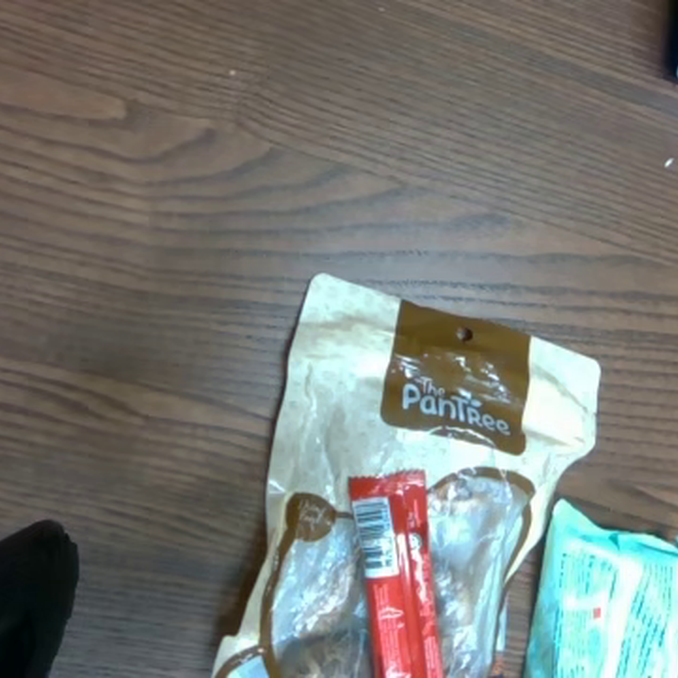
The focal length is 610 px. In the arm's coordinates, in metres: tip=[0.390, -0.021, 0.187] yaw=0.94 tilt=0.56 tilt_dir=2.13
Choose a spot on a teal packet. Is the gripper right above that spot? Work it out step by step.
Teal packet: pixel (613, 601)
Going straight down, the gripper lands at: (297, 442)
Gap right in the image ~ 0.149 m
Gap up in the image ~ -0.076 m
Image right, in the arm's axes = (cos(yaw), sin(yaw)) = (cos(0.94), sin(0.94)) = (0.590, 0.808)
Image up, in the arm's axes = (-sin(yaw), cos(yaw)) = (-0.808, 0.590)
Move = gap right * image right + gap up * image up = 0.149 * (0.590, 0.808) + (-0.076) * (-0.808, 0.590) = (0.149, 0.076) m
Goal = tip + move = (0.390, -0.021) + (0.149, 0.076) = (0.539, 0.055) m
Distance to move = sqrt(0.149**2 + 0.076**2) = 0.167 m
Lined up (within 0.02 m)? 0.167 >= 0.02, so no
